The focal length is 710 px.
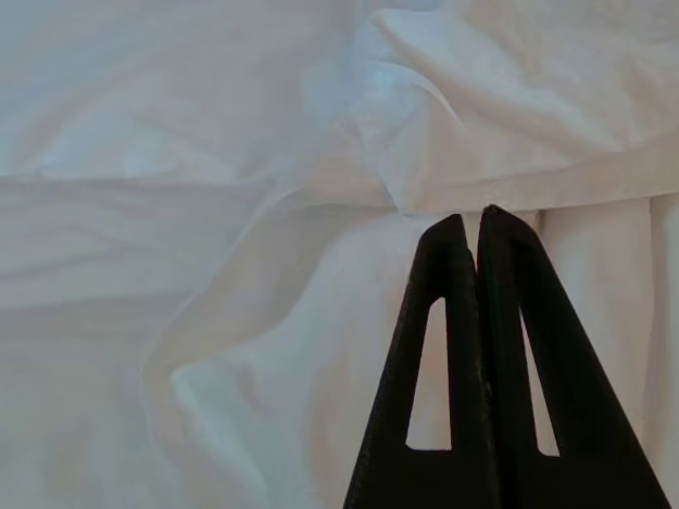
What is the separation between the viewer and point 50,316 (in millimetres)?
326

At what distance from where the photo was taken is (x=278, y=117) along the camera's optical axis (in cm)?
42.4

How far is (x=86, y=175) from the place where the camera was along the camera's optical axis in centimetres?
38.4

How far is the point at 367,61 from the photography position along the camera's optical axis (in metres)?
0.383

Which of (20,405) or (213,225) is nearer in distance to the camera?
(20,405)

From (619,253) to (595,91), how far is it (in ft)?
0.461

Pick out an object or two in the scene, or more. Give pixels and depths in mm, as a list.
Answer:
- duvet [638, 62]: 429 mm

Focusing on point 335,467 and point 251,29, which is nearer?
point 335,467

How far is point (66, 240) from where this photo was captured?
355mm

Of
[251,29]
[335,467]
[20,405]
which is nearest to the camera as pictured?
[335,467]

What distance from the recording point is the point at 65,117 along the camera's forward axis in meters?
0.410

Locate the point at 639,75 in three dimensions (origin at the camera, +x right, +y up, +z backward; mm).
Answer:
(190, 113, -427)

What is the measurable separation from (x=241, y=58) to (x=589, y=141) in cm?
22.3

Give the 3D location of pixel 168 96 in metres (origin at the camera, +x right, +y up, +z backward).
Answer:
(-0.099, 0.094, -0.429)

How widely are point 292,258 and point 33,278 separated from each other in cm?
11.9

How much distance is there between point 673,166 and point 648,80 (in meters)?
0.079

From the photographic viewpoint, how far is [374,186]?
38.5cm

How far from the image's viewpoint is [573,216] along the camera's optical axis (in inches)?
13.59
